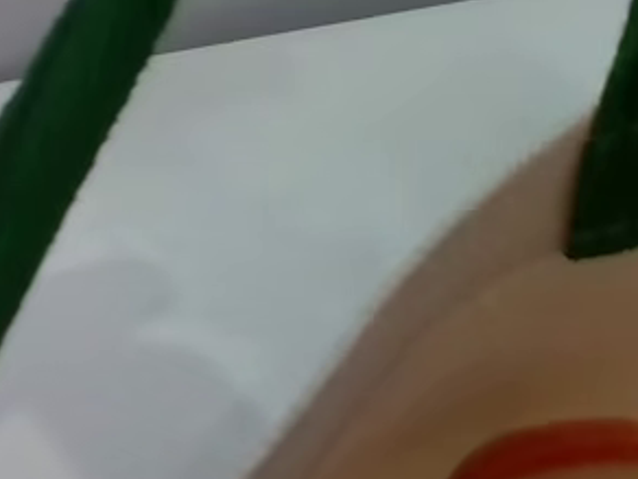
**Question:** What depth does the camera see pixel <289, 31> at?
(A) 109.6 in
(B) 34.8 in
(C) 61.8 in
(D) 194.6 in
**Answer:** (B) 34.8 in

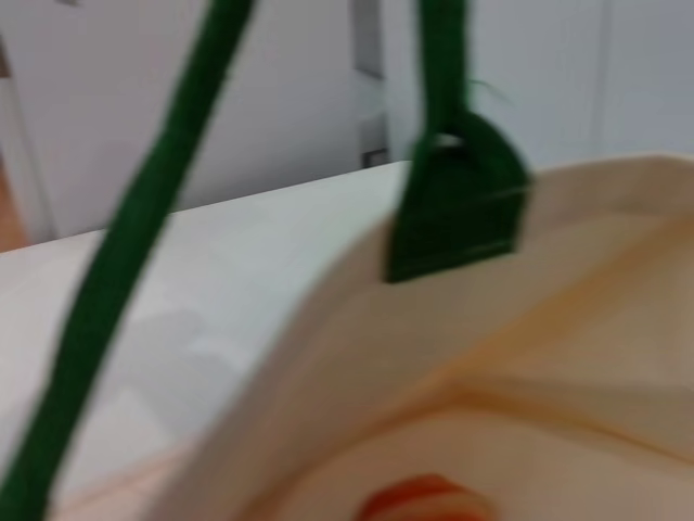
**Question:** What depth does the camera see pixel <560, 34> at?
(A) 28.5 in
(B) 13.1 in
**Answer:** (A) 28.5 in

